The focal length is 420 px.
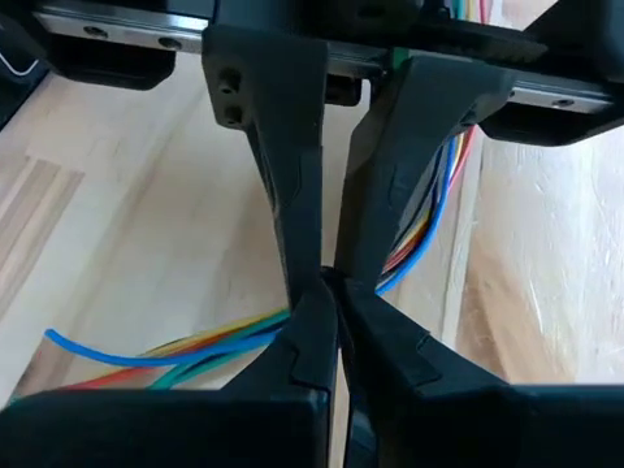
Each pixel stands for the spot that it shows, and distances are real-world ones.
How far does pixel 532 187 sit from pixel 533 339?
6.8 cm

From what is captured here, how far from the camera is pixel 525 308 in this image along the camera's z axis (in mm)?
161

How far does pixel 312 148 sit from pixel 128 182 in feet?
0.33

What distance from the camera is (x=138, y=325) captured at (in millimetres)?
147

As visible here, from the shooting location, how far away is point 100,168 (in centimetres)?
17.2

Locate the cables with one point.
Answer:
(419,250)

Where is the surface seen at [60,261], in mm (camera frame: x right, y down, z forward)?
(-93, 10, 154)

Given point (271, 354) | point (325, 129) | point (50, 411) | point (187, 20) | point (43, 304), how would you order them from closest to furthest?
point (50, 411) → point (271, 354) → point (187, 20) → point (43, 304) → point (325, 129)

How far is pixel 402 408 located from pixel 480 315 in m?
0.11

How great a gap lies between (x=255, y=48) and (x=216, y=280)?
0.282 feet

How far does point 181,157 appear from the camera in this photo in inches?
6.97

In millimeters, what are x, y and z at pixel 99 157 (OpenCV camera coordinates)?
(-88, -31, 173)

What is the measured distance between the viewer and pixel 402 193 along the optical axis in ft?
0.38

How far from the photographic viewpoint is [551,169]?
19.0 centimetres

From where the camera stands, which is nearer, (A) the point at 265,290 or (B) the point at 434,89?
(B) the point at 434,89

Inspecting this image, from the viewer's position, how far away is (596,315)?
0.16 m

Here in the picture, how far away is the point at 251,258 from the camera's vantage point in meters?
0.16

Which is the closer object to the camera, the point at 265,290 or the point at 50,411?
the point at 50,411
